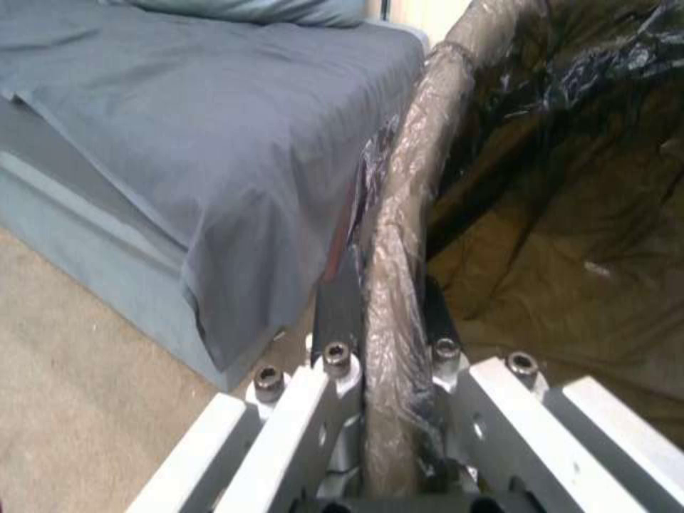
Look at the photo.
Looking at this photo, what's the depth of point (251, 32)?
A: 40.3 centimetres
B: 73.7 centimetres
B

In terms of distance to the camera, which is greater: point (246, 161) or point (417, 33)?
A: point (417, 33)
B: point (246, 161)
A

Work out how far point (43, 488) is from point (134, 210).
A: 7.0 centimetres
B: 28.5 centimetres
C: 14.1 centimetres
B

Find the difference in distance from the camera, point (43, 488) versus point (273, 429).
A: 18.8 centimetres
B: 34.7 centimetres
B

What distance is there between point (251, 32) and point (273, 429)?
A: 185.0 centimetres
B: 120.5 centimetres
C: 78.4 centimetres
C

